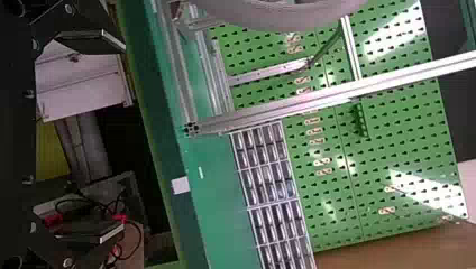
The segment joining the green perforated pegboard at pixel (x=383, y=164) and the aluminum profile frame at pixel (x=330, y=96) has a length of 40.0 inches.
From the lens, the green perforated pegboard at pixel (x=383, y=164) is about 45.4 inches away.
